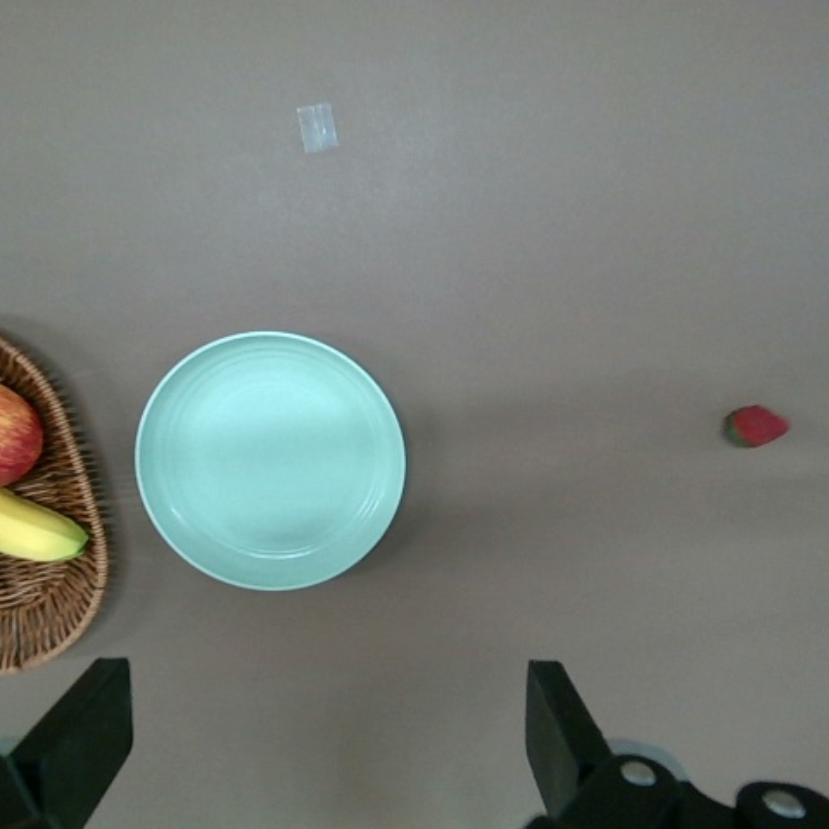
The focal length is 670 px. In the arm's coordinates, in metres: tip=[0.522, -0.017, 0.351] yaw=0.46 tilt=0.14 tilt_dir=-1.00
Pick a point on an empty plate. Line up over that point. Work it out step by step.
Empty plate: at (270, 461)
Where the gripper would land: (351, 398)
Error right in the picture ~ -0.064 m
Error up in the picture ~ -0.049 m
Picture right, in the arm's axes = (cos(yaw), sin(yaw)) = (cos(0.46), sin(0.46)) = (0.896, 0.444)
Picture up, in the arm's axes = (-sin(yaw), cos(yaw)) = (-0.444, 0.896)
Move = error right * picture right + error up * picture up = -0.064 * (0.896, 0.444) + (-0.049) * (-0.444, 0.896) = (-0.036, -0.072) m
New position = tip + move = (0.522, -0.017) + (-0.036, -0.072) = (0.486, -0.089) m
Length of the move = sqrt((-0.036)**2 + (-0.072)**2) = 0.080 m
Lined up to begin with (within 0.02 m)? 0.080 >= 0.02, so no
